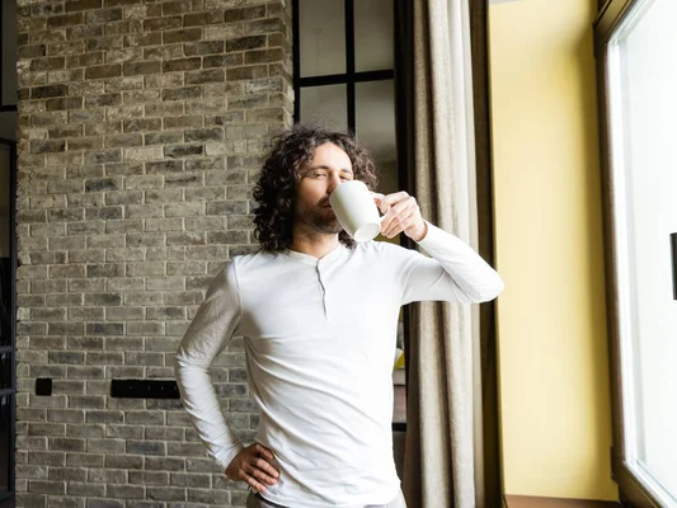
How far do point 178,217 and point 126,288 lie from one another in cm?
42

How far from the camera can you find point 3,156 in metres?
4.89

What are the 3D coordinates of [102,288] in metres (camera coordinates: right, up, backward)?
(-1.11, -0.16, -2.53)

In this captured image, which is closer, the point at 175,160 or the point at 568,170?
the point at 568,170

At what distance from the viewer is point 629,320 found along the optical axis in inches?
58.2

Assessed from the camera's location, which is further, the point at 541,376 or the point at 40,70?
the point at 40,70

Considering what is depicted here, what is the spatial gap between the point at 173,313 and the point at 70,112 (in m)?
1.10

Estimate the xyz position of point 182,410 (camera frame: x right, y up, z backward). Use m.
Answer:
(-0.70, -0.70, -2.41)

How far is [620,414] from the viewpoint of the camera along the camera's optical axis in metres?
1.49

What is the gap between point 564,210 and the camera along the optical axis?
1578 millimetres

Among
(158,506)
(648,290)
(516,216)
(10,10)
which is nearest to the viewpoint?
(648,290)

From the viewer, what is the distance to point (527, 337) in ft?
5.22

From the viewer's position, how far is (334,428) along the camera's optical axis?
111 centimetres

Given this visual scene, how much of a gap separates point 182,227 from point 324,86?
960 millimetres

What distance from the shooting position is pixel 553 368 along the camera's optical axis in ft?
5.17

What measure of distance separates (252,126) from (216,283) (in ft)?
4.31

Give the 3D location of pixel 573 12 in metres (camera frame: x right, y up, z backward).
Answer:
(0.68, 0.70, -1.58)

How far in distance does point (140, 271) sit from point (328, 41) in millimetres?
1420

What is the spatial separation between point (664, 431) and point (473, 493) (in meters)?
0.63

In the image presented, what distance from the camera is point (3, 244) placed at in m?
3.88

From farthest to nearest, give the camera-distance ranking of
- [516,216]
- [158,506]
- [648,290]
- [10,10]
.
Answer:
1. [10,10]
2. [158,506]
3. [516,216]
4. [648,290]

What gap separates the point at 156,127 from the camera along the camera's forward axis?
2487 mm
